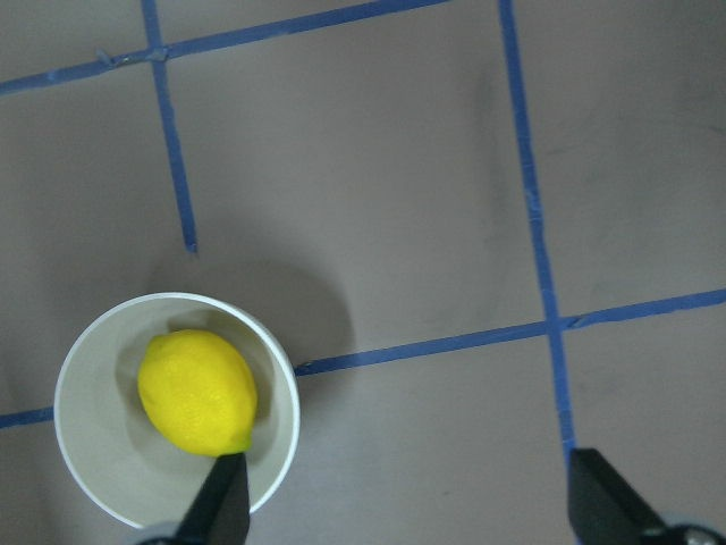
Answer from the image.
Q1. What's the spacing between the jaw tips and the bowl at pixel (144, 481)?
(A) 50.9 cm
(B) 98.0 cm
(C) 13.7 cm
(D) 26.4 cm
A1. (D) 26.4 cm

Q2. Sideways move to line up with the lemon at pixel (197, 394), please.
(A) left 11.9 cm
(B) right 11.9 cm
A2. (A) left 11.9 cm

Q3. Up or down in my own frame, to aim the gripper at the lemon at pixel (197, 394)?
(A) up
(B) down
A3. (B) down

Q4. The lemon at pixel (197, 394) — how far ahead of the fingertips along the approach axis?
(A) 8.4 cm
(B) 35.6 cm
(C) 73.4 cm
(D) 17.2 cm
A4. (D) 17.2 cm

